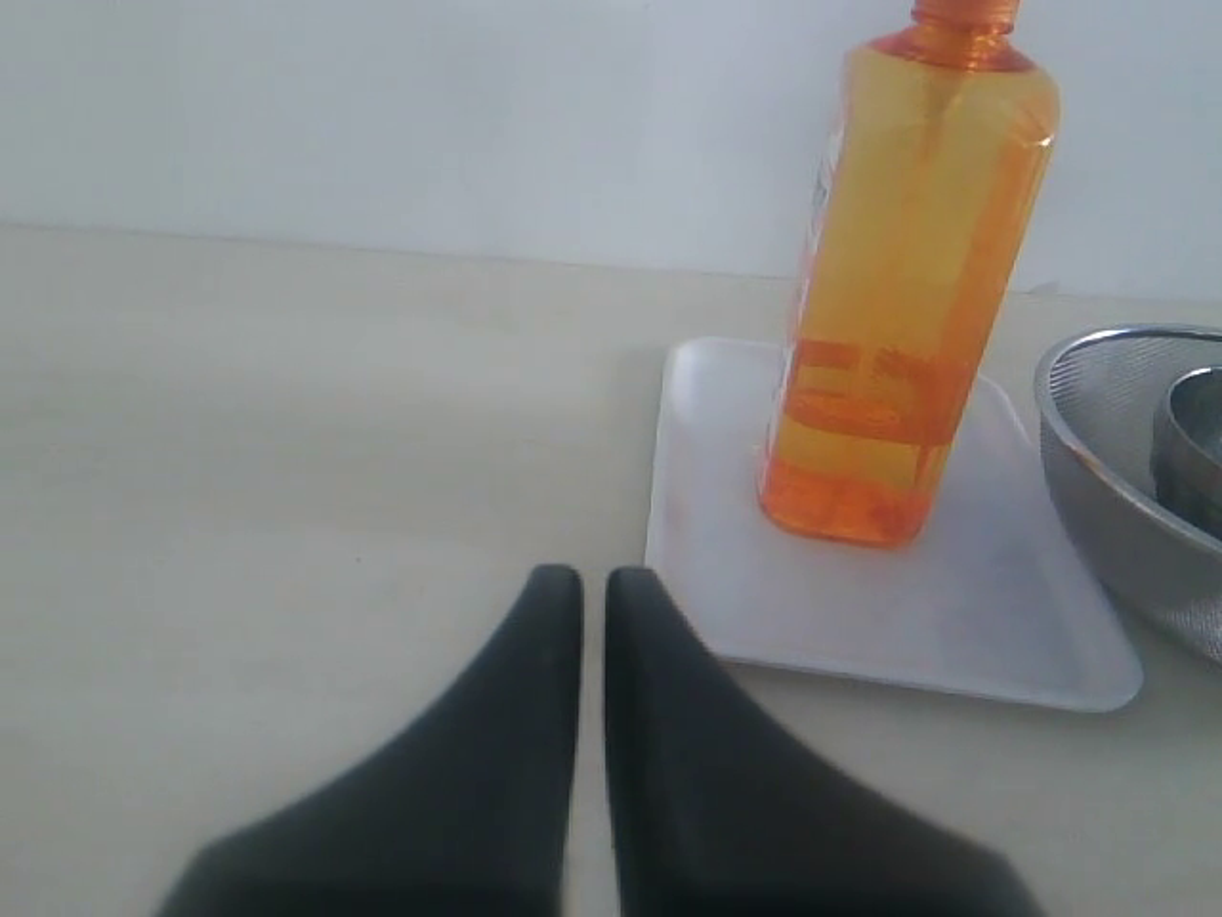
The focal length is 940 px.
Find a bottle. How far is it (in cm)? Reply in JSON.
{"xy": [940, 148], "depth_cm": 33.2}
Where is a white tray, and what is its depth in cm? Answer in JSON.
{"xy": [990, 610], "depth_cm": 40.2}
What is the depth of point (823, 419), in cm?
39.6
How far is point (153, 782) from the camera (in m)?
0.298
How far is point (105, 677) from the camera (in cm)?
33.1
